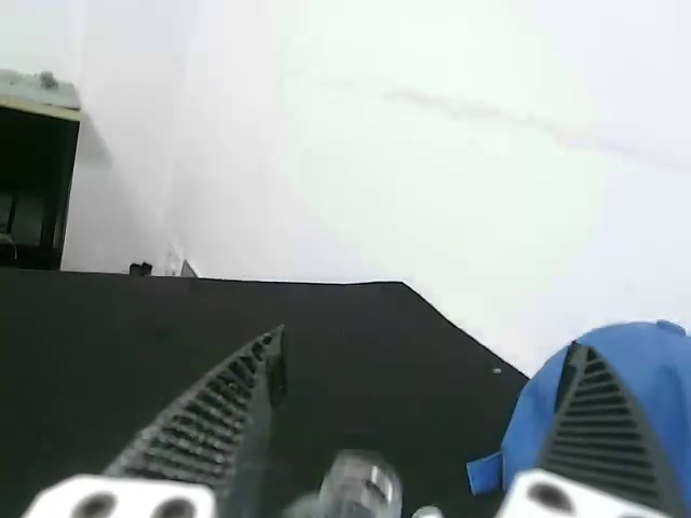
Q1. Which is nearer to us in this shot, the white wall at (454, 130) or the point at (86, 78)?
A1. white wall at (454, 130)

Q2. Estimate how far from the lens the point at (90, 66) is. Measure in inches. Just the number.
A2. 58.0

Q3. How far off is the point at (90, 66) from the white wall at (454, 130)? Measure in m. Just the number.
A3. 1.321

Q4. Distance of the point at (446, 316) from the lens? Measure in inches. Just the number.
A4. 22.4

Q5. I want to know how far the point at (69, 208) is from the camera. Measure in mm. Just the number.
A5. 1599

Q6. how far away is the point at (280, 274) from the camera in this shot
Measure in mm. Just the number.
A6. 880

